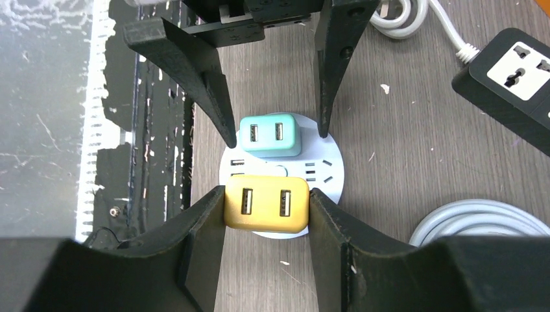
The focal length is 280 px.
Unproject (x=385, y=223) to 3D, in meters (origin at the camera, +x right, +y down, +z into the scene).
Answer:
(0.099, 0.056, 0.242)

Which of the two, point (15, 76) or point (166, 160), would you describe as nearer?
point (166, 160)

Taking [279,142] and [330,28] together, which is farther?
[279,142]

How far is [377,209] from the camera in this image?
244mm

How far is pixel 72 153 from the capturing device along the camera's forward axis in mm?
320

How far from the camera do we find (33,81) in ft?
1.14

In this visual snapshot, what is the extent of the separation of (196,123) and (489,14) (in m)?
0.29

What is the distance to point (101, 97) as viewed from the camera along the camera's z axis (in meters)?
0.32

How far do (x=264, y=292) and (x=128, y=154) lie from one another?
201mm

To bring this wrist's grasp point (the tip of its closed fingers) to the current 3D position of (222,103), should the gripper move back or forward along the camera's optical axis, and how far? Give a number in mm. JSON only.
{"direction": "forward", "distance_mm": 51}

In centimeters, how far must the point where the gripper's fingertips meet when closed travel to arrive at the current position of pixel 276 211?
2.2

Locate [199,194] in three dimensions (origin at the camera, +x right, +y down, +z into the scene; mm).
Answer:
(-72, 35, 282)

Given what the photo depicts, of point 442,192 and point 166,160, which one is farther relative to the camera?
point 166,160

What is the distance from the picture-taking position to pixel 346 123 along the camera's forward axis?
260 mm

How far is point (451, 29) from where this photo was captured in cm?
23.2

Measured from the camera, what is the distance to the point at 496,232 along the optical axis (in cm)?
19.2

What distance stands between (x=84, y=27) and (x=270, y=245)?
34.1cm

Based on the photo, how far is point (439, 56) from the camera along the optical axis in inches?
9.86

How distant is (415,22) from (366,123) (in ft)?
0.29

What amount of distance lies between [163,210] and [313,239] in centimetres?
20.8

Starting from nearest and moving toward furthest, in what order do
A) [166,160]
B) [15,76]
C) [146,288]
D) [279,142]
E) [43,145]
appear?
[146,288] < [279,142] < [166,160] < [43,145] < [15,76]

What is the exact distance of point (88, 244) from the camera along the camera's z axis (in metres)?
0.27

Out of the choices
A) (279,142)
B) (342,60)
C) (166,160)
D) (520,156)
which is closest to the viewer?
(342,60)

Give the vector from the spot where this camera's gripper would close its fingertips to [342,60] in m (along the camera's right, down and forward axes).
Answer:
(0.044, -0.075, 0.012)

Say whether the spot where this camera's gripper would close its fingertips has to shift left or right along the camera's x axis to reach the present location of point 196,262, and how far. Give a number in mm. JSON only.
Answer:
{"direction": "left", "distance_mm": 20}

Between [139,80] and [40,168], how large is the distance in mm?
158

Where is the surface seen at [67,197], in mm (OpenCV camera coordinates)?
(-231, 43, 313)
